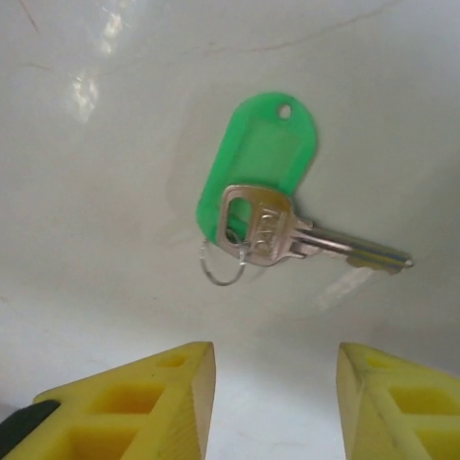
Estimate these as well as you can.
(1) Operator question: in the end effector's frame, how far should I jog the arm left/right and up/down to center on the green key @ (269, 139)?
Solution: 0.2 cm to the left, 4.7 cm up.
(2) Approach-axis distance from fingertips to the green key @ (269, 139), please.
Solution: 2.7 cm.
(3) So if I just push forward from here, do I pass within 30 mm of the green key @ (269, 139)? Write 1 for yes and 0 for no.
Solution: 0
